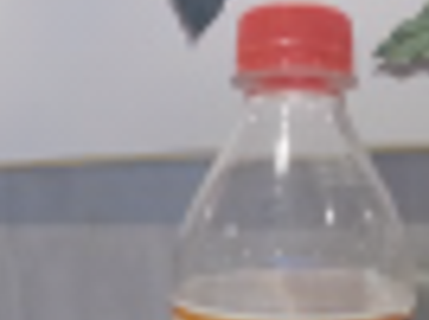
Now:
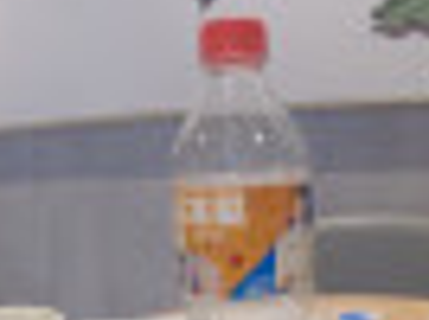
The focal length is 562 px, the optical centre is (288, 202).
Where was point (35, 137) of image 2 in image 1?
[8, 177]
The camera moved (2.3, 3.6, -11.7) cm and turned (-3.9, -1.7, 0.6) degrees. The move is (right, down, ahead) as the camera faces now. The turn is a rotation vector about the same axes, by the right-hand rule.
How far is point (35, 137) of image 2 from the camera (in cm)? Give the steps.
Match in image 1: (8, 177)
Lens distortion: too large to triangulate
Estimated depth ≈ 151.8 cm
